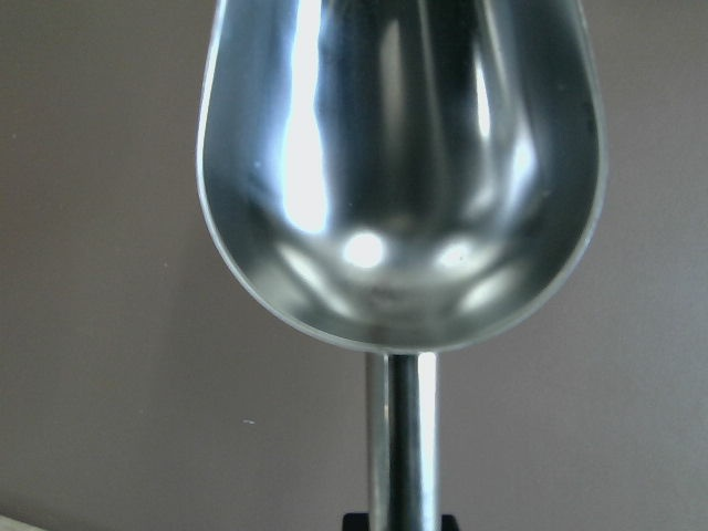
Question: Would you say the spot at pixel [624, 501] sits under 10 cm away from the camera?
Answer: no

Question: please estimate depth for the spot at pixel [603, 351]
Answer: about 27.3 cm

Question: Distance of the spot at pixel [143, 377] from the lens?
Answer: about 27.9 cm

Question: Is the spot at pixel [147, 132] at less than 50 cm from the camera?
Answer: yes

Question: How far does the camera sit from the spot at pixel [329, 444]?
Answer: about 27.7 cm

